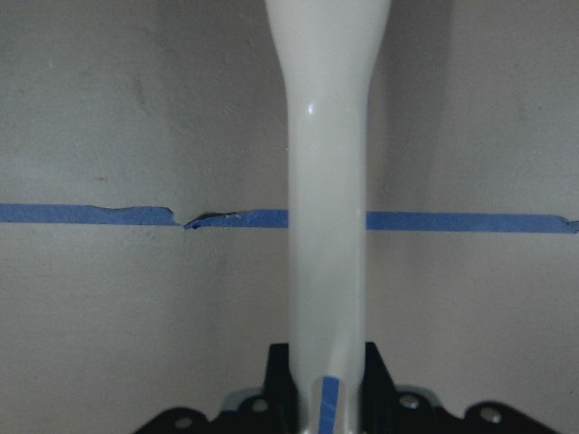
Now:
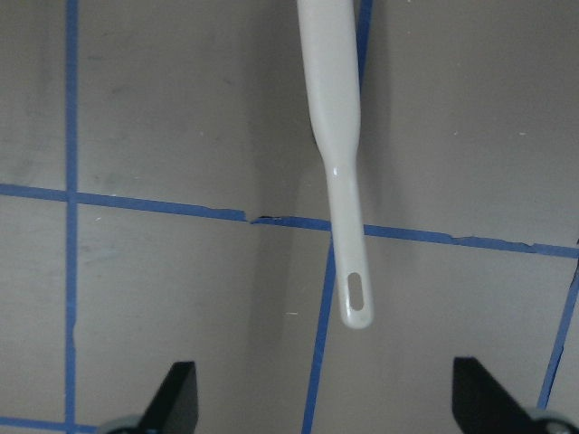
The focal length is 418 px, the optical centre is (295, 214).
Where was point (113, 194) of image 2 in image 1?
out of view
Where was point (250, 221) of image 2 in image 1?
[183, 225]
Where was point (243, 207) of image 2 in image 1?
[166, 201]
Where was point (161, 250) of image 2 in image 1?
[40, 283]
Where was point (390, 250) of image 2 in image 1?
[446, 253]
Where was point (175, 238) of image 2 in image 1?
[57, 262]
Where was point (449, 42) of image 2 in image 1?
out of view
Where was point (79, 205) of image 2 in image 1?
out of view
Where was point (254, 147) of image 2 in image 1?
[164, 83]
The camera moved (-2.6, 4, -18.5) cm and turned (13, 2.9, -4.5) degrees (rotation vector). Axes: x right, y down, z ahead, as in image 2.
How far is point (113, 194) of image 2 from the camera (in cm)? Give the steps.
Match in image 1: out of view, so can't triangulate
Estimated depth ≈ 37.1 cm
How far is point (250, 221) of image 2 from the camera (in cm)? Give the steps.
Match in image 1: (183, 225)
Lens distortion: small
Corrected for the turn = (183, 225) rotated by (-13, -2.9, 4.5) degrees = (152, 313)
Disparity in x = 152 - 250 = -98 px
Pixels from centre = 152 - 295 = -143 px
Depth = (focal length · move right - pixels from centre · move ahead) / disparity = (418 · (-2.6) - (-143) · (-18.5)) / (-98) = (-1086.8 - 2645.5) / (-98) = -3732.3 / (-98) = 38.1 cm
